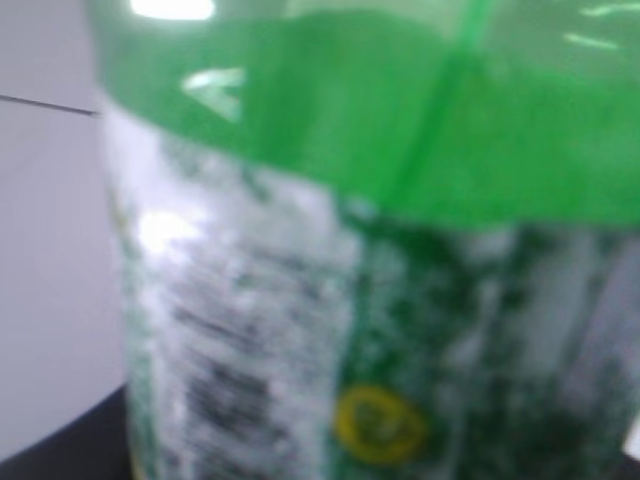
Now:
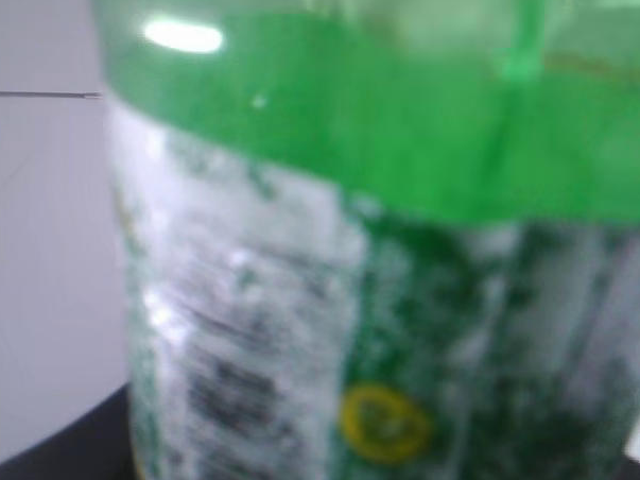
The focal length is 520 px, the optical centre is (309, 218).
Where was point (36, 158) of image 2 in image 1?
[31, 166]
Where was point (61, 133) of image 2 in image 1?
[61, 146]
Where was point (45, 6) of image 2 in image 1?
[70, 24]
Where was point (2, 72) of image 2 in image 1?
[15, 78]
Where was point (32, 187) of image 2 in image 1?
[20, 193]
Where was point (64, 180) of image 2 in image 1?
[54, 191]
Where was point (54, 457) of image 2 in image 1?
on the gripper
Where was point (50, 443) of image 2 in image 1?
on the gripper
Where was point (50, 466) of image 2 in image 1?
on the gripper
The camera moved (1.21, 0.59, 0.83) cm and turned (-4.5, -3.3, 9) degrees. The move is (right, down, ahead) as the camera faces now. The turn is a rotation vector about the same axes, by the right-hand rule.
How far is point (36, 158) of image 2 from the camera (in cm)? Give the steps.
Match in image 1: (31, 166)
Lens distortion: small
Without the rotation = (31, 166) rotated by (4.5, 3.3, -9) degrees = (59, 168)
Disparity in x = 59 - 36 = 23 px
Pixels from centre = 59 - 309 = -250 px
Depth = (focal length * move right - pixels from centre * move ahead) / disparity = (520 * 1.21 - (-250) * 0.83) / 23 = (629.2 - (-207.5)) / 23 = 836.7 / 23 = 36.4 cm
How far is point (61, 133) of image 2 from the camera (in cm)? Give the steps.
Match in image 1: (61, 146)
Lens distortion: small
Without the rotation = (61, 146) rotated by (4.5, 3.3, -9) degrees = (83, 143)
Disparity in x = 83 - 61 = 22 px
Pixels from centre = 83 - 309 = -226 px
Depth = (focal length * move right - pixels from centre * move ahead) / disparity = (520 * 1.21 - (-226) * 0.83) / 22 = (629.2 - (-187.58)) / 22 = 816.78 / 22 = 37.1 cm
